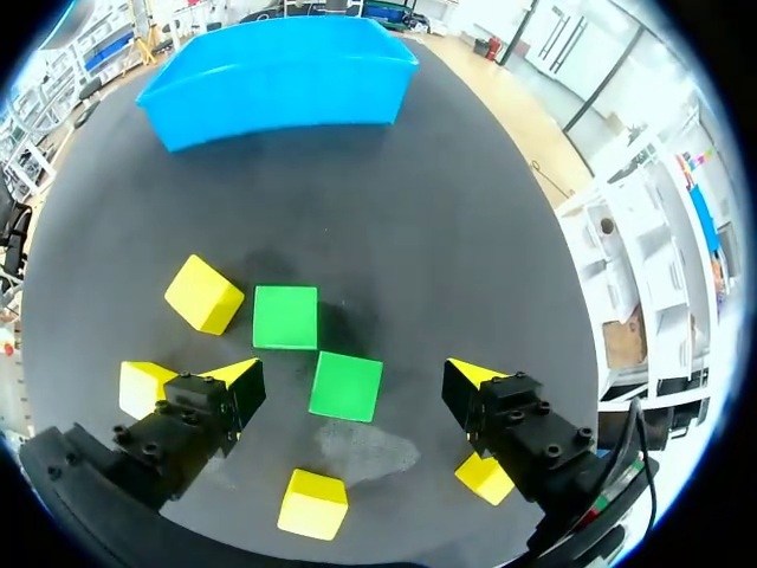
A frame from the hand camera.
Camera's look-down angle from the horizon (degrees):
70
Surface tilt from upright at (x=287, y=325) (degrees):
89
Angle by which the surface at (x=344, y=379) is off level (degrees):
1
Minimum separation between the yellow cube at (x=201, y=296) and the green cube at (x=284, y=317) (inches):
0.5
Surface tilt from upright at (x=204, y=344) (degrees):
90
